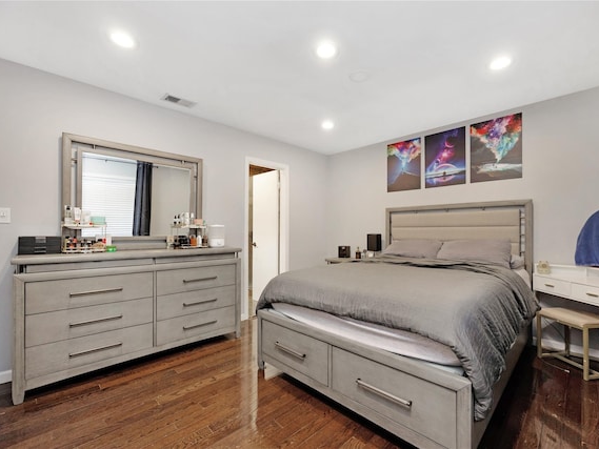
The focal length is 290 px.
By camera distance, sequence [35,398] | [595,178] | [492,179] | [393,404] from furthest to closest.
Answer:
[492,179] → [595,178] → [35,398] → [393,404]

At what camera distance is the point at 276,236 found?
4.36 metres

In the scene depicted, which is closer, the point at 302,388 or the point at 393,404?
the point at 393,404

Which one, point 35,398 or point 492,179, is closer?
point 35,398

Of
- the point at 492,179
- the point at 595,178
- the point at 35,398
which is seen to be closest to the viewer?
the point at 35,398

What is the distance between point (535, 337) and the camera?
2836 millimetres

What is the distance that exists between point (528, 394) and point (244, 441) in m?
1.93

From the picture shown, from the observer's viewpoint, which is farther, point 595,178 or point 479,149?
point 479,149

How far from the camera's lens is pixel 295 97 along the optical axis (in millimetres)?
2796

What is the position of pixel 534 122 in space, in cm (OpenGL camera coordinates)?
(234, 102, -285)

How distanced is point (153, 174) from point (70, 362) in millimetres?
1726

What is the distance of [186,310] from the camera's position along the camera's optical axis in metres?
2.73

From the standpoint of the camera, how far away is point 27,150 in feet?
7.71

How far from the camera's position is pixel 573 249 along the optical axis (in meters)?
2.62

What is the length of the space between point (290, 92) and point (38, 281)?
2.41 m

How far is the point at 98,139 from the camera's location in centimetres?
263

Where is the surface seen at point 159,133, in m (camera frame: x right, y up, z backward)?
(-1.43, 0.94, -3.04)

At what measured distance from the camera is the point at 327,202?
191 inches

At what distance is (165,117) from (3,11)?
1355 mm

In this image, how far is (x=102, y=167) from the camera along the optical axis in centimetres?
269

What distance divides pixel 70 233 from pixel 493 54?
358 centimetres

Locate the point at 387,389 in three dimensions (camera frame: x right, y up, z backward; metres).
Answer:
(0.48, -0.89, -1.56)

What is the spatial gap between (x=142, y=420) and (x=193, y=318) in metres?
1.02
